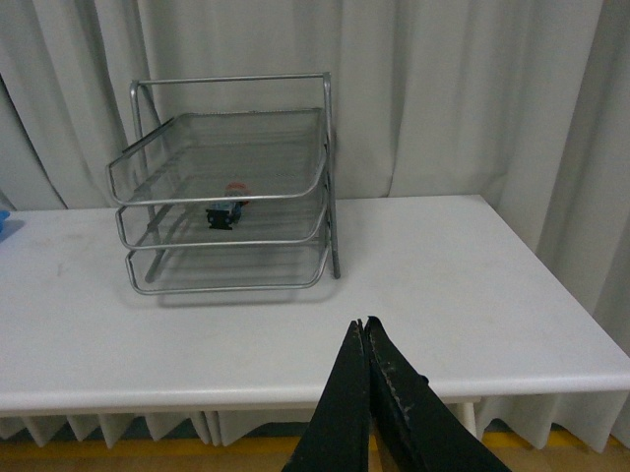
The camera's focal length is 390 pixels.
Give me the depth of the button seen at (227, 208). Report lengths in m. 0.543 m
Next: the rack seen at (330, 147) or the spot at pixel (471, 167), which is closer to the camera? The rack seen at (330, 147)
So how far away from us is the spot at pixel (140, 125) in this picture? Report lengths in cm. 59.2 cm
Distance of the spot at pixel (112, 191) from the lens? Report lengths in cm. 45.2 cm
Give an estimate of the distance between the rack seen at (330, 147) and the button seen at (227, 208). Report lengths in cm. 16.5 cm
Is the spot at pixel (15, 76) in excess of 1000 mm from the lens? No
